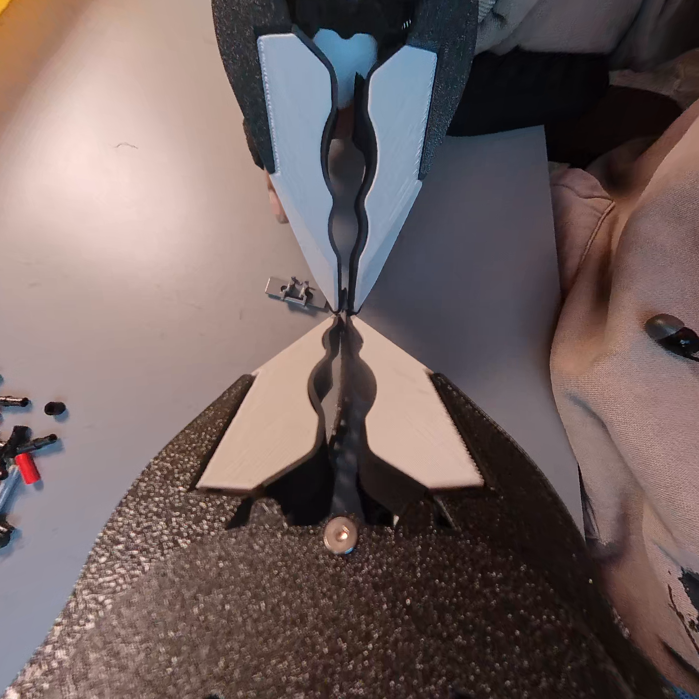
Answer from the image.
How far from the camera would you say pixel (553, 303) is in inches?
8.0 inches
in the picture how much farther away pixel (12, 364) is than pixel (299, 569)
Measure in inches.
4.5 inches
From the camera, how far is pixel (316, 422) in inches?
3.1 inches
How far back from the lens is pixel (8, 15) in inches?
8.0 inches
